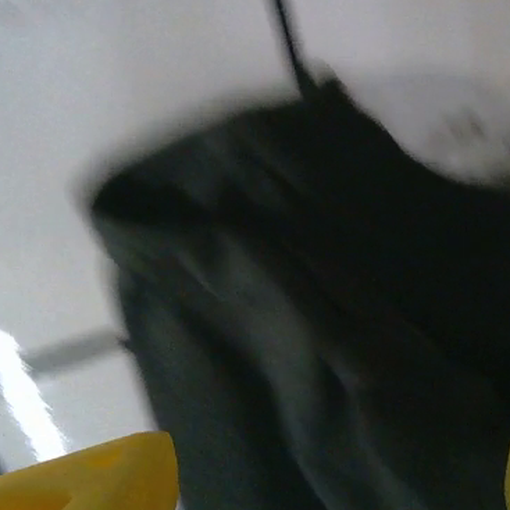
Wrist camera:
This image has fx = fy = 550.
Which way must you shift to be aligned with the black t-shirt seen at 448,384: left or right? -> right
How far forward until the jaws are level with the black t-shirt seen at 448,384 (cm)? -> approx. 4.3 cm
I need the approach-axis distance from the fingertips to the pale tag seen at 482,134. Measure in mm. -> approx. 75 mm
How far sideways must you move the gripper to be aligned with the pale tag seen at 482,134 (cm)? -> right 3.7 cm
